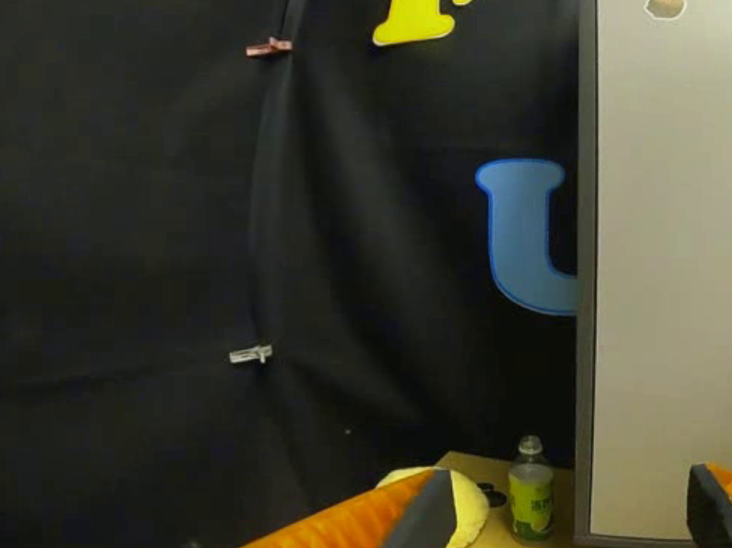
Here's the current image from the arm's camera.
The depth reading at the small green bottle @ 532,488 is 62 cm.
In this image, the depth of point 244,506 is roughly 97 cm.
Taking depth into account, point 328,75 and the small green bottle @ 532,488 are 95 cm apart.
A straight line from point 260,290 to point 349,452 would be 48 cm long.
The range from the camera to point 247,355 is 102 cm.
